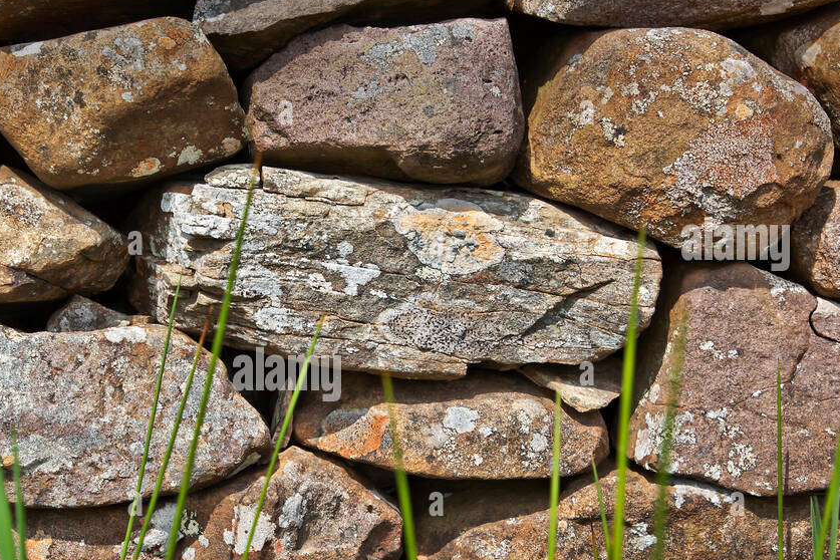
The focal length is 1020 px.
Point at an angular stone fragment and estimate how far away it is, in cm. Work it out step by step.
Pixel: (392, 272)
Edge pixels: (147, 249), (655, 296)
Size in pixels = √((655 − 147)² + (296 − 249)²) = 510 px
Real size ≈ 41.5 cm
Depth = focal length × real size / size in pixels = 1020 × 41.5 / 510 = 83.0 cm
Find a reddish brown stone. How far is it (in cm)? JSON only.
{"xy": [112, 102], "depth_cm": 79.4}
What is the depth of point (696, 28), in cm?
83.3
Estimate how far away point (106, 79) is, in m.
0.792
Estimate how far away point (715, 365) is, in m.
0.837
